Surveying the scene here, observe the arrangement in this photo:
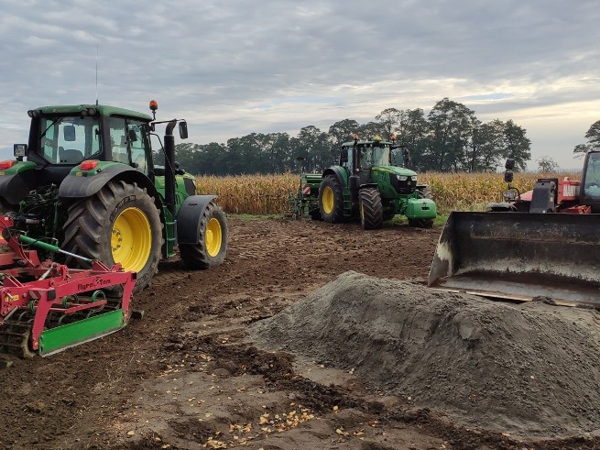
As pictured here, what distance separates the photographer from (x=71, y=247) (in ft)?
18.3

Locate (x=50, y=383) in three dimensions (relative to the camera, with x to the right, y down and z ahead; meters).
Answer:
(-1.64, 1.05, 3.76)

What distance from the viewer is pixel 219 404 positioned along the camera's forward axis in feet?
11.8

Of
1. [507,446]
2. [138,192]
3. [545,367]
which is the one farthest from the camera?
[138,192]

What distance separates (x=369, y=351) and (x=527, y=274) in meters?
3.34

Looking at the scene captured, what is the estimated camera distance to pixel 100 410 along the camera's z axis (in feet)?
11.3

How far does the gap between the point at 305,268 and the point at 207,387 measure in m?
4.73

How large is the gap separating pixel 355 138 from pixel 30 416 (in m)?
11.7

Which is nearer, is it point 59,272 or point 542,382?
point 542,382

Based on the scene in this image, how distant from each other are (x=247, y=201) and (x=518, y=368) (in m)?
16.3

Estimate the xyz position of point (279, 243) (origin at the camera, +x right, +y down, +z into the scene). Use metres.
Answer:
(-0.41, 0.36, 11.54)

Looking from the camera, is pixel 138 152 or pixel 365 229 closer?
pixel 138 152

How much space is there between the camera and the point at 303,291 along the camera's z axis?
6.93 metres

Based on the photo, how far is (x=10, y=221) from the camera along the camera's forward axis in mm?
5259

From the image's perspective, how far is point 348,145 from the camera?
1442 cm

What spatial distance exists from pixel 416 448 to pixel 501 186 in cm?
1809

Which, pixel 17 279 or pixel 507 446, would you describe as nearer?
pixel 507 446

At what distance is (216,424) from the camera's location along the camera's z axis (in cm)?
332

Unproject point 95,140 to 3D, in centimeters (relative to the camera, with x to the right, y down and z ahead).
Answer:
(-238, -98, 660)

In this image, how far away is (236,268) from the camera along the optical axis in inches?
334

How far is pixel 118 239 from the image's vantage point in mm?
6225

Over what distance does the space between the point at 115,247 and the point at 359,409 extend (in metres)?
3.59

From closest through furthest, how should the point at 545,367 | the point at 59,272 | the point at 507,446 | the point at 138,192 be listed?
the point at 507,446
the point at 545,367
the point at 59,272
the point at 138,192
